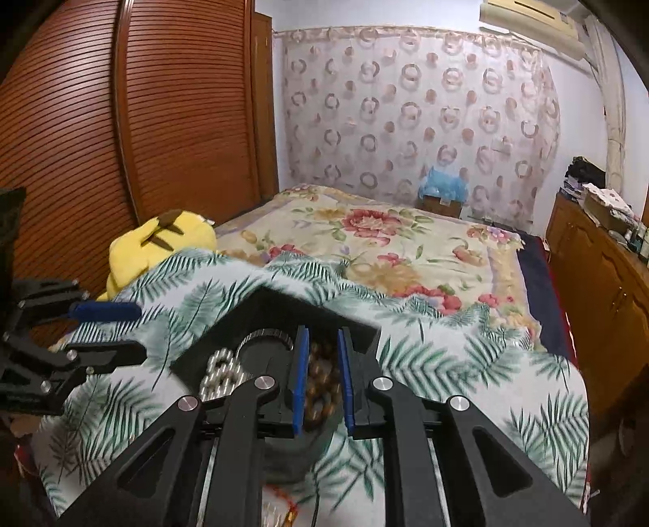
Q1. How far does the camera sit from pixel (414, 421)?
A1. 6.0 centimeters.

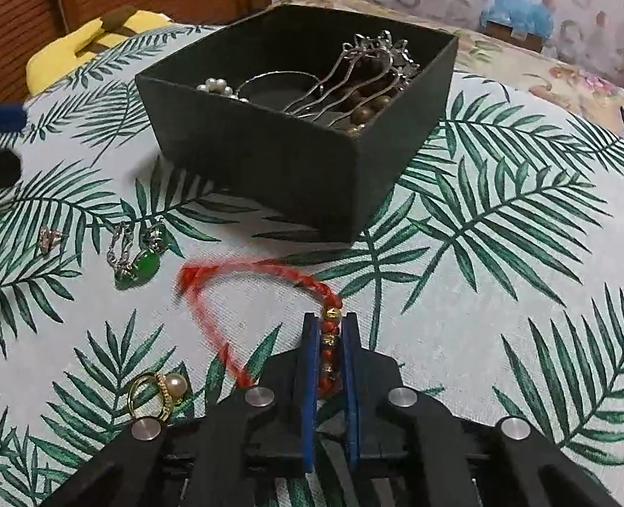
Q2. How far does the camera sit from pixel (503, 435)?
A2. 6.4 centimeters.

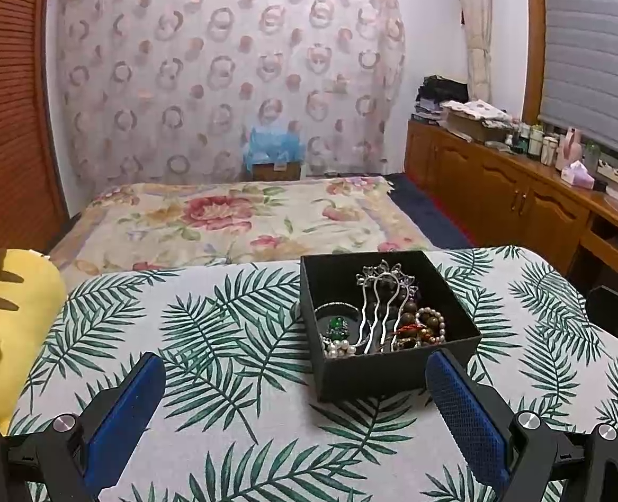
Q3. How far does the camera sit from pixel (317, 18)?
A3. 169.1 centimeters.

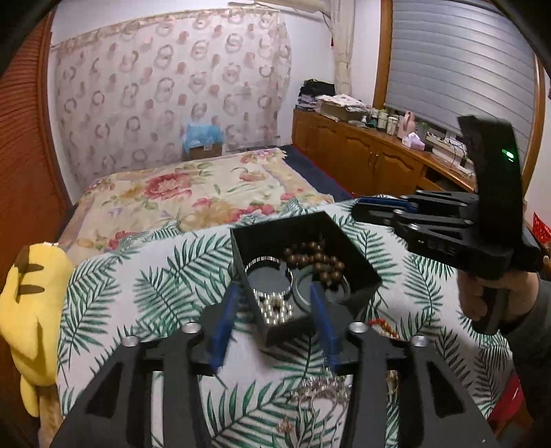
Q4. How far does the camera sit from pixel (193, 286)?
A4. 24.0 centimeters.

